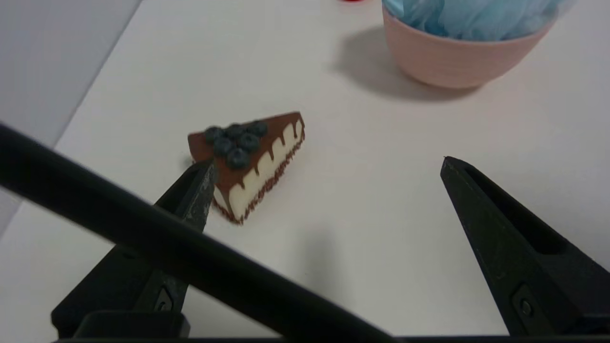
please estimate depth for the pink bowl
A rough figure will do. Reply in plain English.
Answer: Its depth is about 27 cm.
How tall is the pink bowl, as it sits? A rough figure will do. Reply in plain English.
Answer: I'd say 7 cm.
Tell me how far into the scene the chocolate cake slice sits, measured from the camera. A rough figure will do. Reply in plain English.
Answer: The camera is 22 cm from the chocolate cake slice.
